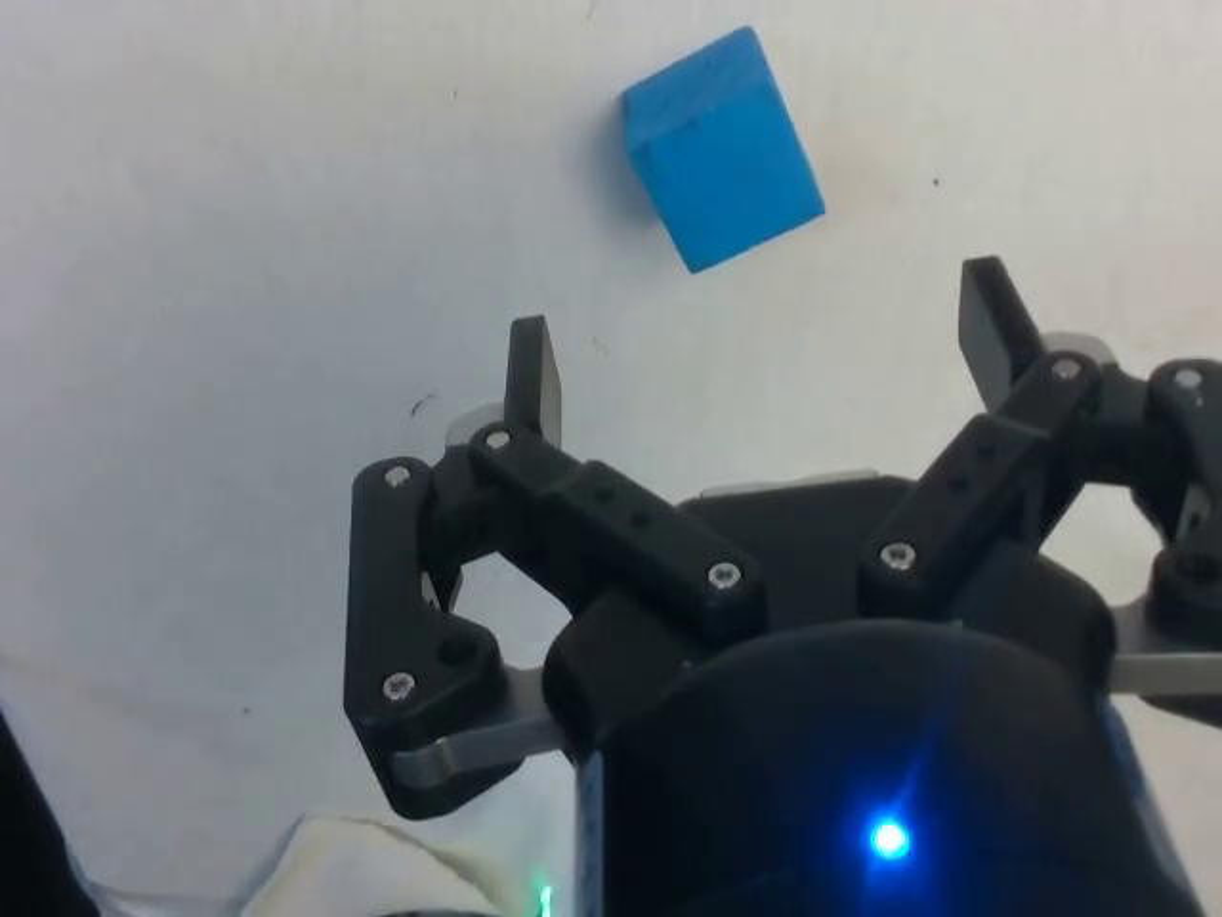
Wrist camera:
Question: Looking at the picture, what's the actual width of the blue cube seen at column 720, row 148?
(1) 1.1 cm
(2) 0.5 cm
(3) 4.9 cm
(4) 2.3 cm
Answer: (3) 4.9 cm

